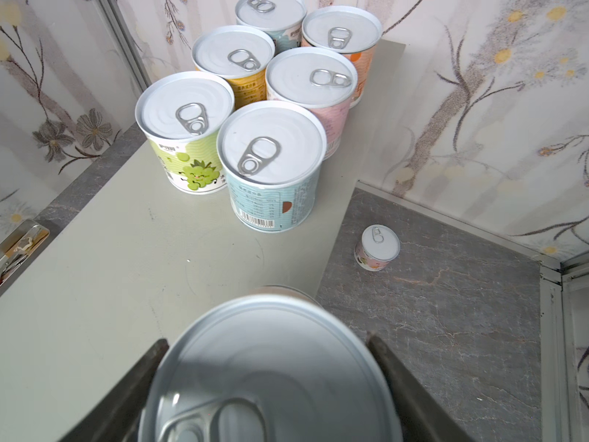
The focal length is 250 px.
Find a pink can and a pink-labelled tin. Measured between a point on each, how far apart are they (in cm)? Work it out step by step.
Pink can: at (310, 76), depth ≈ 20.6 cm
Pink-labelled tin: at (376, 251), depth ≈ 50.2 cm
Offset across the image ≈ 25.6 cm
Depth offset = 50.2 - 20.6 = 29.6 cm
Straight-line distance = √(offset across the image² + depth offset²) = √(25.6² + 29.6²) = 39.1 cm
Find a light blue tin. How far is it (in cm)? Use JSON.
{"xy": [271, 141], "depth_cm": 17.1}
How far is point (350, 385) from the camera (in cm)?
7.4
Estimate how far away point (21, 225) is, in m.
0.613
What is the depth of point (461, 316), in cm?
49.6
